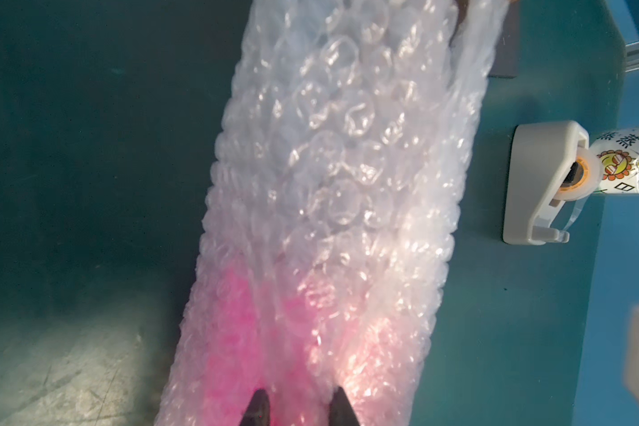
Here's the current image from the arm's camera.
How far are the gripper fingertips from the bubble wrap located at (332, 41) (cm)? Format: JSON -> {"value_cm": 9.0}
